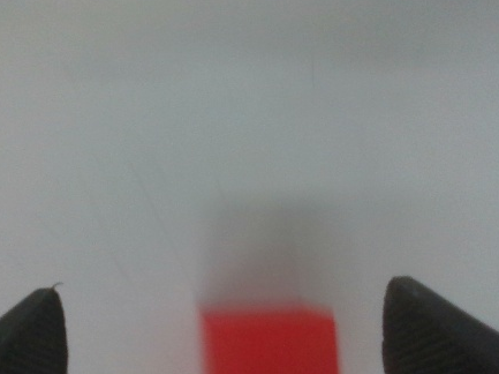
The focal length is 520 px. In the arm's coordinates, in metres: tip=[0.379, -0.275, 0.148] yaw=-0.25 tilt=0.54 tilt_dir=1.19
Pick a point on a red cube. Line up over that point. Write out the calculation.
Red cube: pixel (270, 348)
Going straight down, the gripper lands at: (205, 290)
Error right in the image ~ 0.023 m
Error up in the image ~ -0.022 m
Image right, in the arm's axes = (cos(yaw), sin(yaw)) = (cos(-0.25), sin(-0.25)) = (0.969, -0.247)
Image up, in the arm's axes = (-sin(yaw), cos(yaw)) = (0.247, 0.969)
Move = error right * image right + error up * image up = 0.023 * (0.969, -0.247) + (-0.022) * (0.247, 0.969) = (0.017, -0.027) m
Target = tip + move = (0.379, -0.275) + (0.017, -0.027) = (0.396, -0.302) m
Length of the move = sqrt(0.017**2 + (-0.027)**2) = 0.032 m
Lined up before moving (within 0.02 m)? 0.032 >= 0.02, so no
